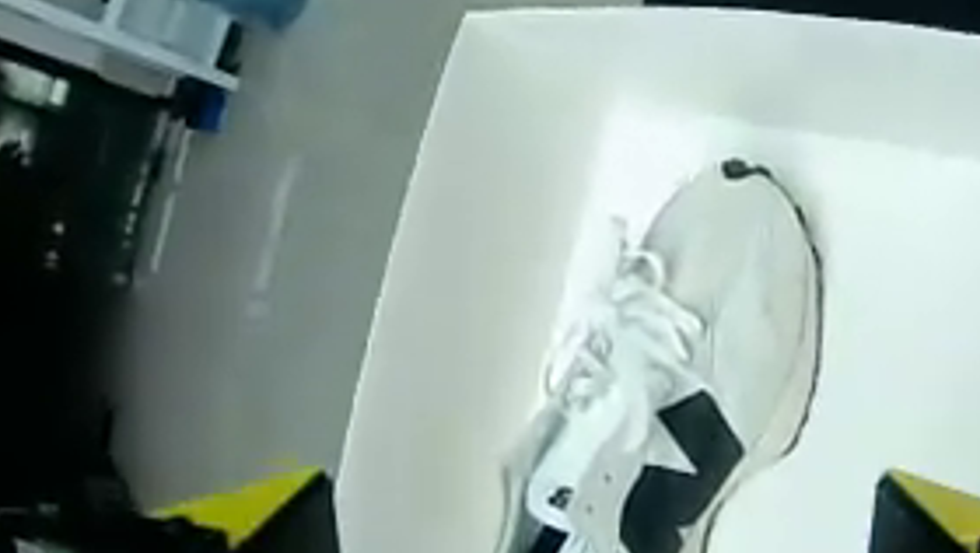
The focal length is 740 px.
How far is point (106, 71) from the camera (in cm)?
238.5
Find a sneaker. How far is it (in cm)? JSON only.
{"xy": [684, 379], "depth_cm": 33.3}
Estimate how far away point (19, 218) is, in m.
2.36
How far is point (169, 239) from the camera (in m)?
2.53
